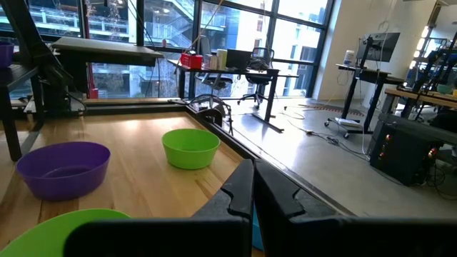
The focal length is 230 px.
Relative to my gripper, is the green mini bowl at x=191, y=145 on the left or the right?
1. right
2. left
2. left
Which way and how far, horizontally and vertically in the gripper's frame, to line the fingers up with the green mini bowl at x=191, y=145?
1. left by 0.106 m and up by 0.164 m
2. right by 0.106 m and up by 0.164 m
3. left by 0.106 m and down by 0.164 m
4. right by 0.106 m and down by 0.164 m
3. left by 0.106 m and down by 0.164 m
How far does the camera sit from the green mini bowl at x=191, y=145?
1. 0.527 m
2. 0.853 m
1. 0.527 m
